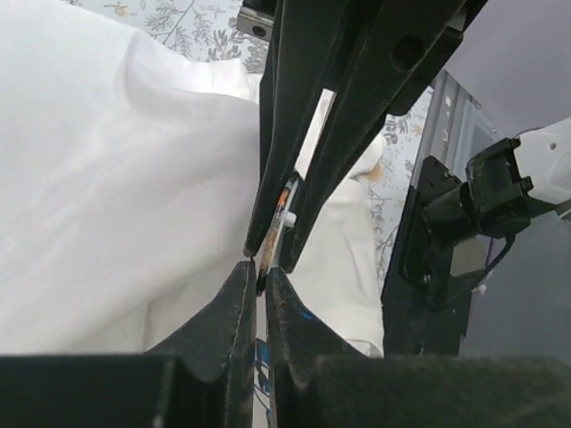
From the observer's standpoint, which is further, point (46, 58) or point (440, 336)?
point (440, 336)

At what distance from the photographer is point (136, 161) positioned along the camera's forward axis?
386 mm

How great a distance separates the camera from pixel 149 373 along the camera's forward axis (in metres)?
0.032

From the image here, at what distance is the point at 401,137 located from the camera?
61.9cm

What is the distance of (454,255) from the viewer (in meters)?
0.567

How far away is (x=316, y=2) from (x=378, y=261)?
0.410 metres

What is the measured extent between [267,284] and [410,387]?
92 millimetres

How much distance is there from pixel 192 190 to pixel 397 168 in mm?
292

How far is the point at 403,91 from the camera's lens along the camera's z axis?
17.8cm

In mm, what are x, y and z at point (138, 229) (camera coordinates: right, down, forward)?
(-117, 13, 366)

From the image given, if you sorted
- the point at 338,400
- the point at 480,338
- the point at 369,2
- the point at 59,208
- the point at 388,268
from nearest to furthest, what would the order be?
the point at 338,400 → the point at 369,2 → the point at 59,208 → the point at 388,268 → the point at 480,338

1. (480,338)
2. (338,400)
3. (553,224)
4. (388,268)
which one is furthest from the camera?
(553,224)

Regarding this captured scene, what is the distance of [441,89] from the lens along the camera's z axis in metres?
0.727

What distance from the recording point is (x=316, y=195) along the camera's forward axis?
149 millimetres

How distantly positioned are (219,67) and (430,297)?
339 mm

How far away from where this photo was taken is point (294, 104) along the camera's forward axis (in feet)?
0.454

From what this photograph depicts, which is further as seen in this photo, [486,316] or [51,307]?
[486,316]

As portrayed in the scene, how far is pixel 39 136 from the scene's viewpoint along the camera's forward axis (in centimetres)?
34.7

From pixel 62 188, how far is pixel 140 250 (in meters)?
0.074

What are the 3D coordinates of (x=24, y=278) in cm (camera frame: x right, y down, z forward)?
(-17.8, 4.4, 30.6)

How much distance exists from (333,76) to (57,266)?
0.266m

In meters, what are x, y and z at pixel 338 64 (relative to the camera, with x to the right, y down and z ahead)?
(0.015, -0.044, 0.136)

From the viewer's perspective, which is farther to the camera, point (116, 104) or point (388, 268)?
point (388, 268)
